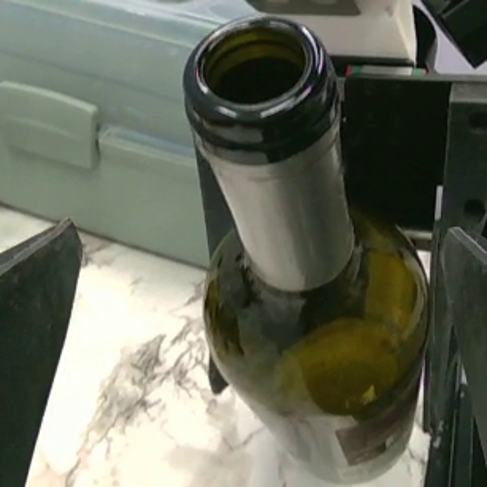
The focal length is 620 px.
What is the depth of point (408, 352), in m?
0.19
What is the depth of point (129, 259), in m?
0.55
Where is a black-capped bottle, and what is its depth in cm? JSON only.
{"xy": [316, 291], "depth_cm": 16.1}
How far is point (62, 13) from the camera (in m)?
0.49
